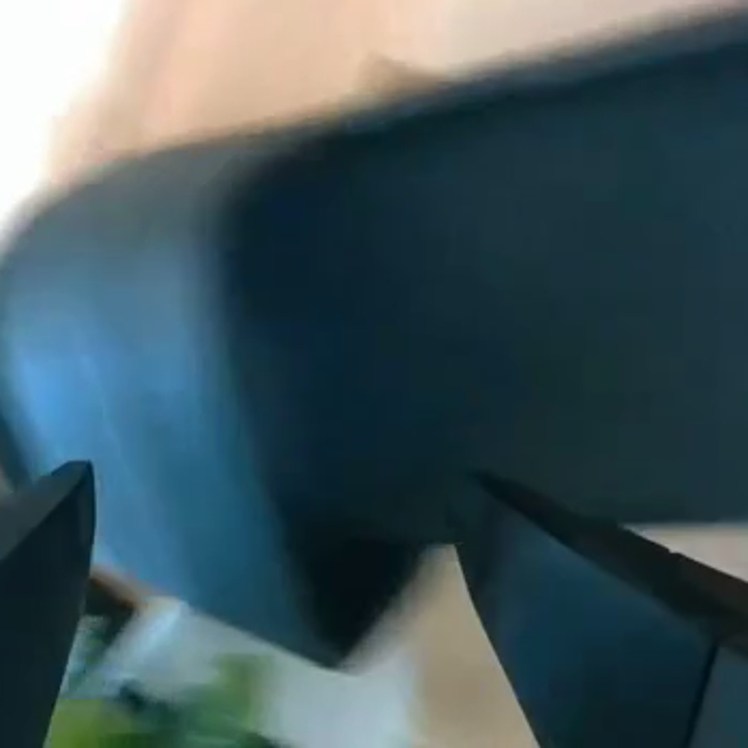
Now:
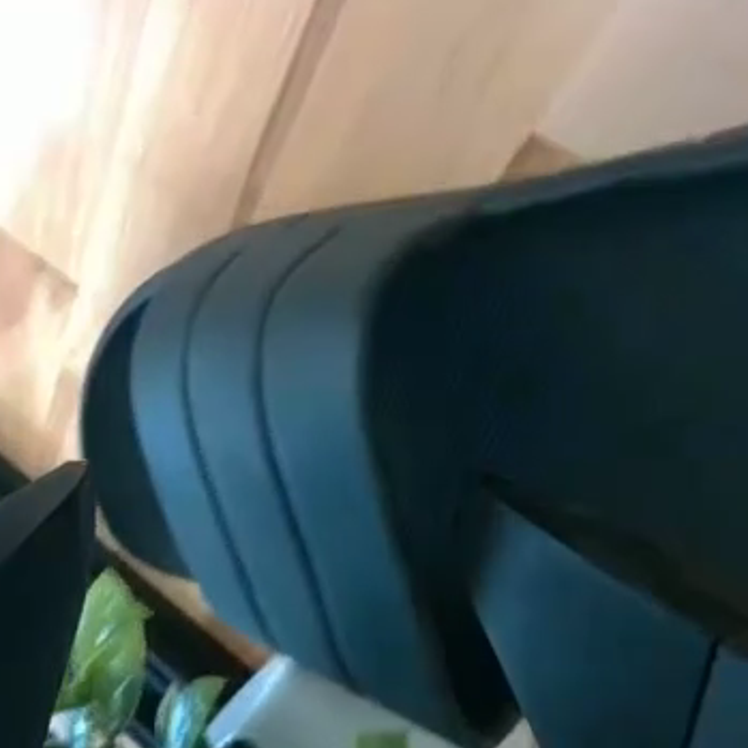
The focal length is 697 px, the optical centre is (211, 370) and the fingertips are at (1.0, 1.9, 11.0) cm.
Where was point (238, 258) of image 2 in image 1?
[112, 184]
